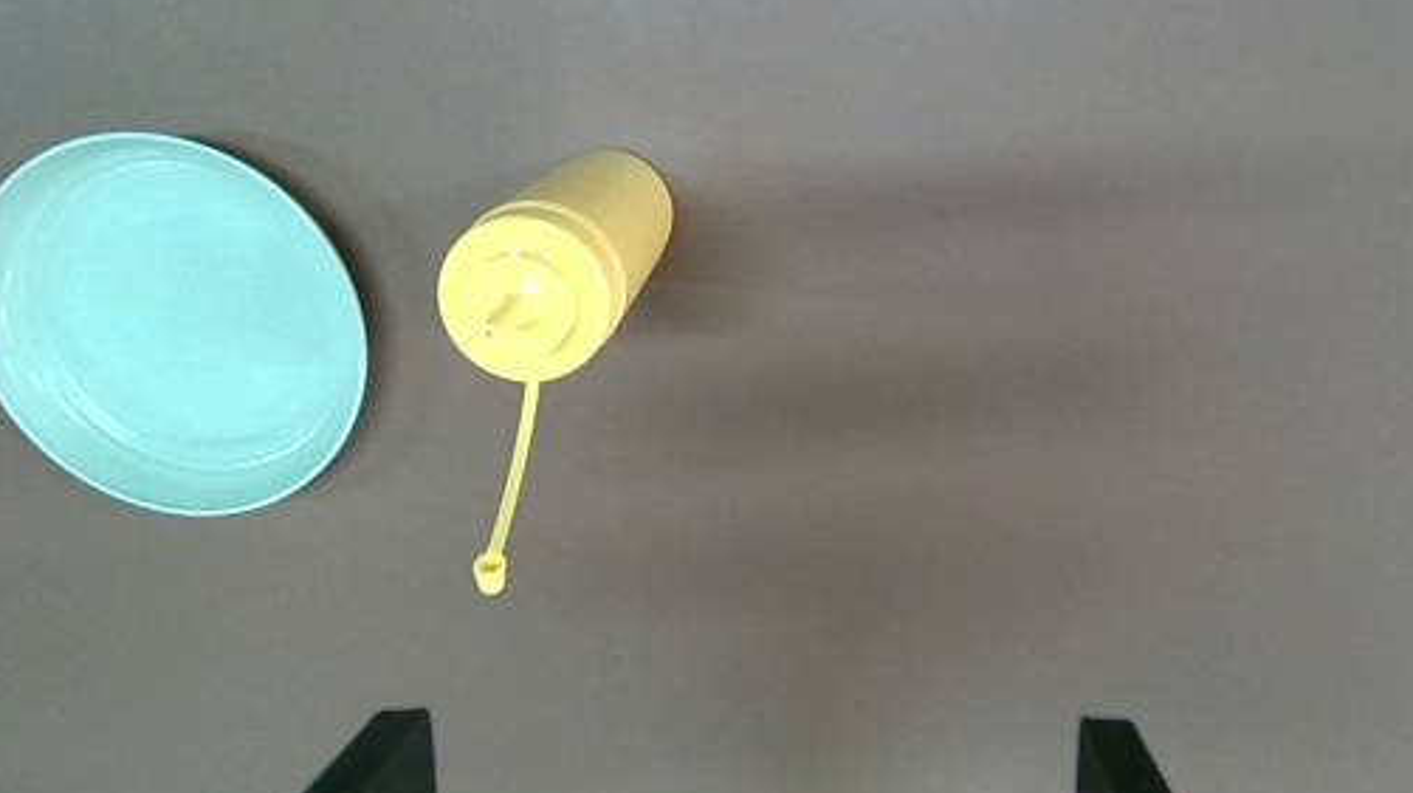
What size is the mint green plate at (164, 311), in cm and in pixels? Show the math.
Actual span ≈ 20.2 cm
Opposite edges: (3, 183), (328, 462)
Span in the image = √((328 - 3)² + (462 - 183)²) = 428 px
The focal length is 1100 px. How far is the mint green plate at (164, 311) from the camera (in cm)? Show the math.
Distance from the camera = focal length × actual span / span in the image = 1100 × 20.2 / 428 = 51.9 cm
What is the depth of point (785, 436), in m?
0.578
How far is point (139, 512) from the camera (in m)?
0.601
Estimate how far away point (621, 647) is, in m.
0.621
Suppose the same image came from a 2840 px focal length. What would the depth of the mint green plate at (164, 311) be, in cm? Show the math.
Distance from the camera = focal length × actual span / span in the image = 2840 × 20.2 / 428 = 134.0 cm
